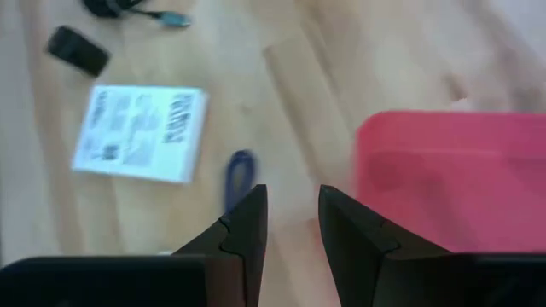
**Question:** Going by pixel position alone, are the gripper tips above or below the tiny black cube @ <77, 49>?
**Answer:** below

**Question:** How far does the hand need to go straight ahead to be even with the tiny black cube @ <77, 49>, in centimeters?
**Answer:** 18.2 centimeters

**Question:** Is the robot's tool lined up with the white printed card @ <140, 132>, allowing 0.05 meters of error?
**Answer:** no

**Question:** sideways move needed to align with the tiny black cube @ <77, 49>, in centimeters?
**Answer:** 19.5 centimeters left

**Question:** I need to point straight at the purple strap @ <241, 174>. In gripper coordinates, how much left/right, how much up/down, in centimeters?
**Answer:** 3.6 centimeters left; 4.5 centimeters down

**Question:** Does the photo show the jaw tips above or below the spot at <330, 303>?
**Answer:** above

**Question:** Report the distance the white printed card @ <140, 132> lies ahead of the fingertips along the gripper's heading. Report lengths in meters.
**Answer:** 0.138 meters

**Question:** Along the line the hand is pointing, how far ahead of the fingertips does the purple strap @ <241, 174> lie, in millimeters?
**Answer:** 117 millimeters

